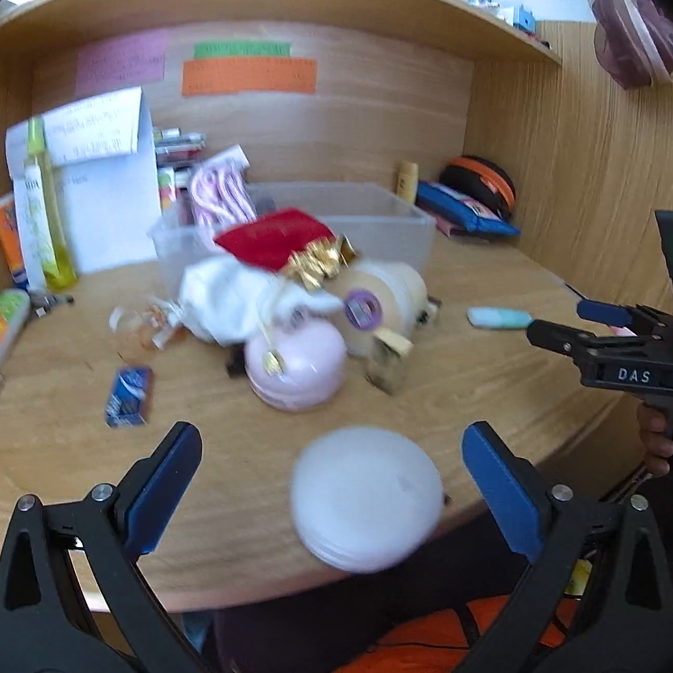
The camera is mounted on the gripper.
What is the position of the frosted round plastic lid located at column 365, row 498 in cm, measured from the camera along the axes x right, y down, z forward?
(1.3, 6.5, 11.3)
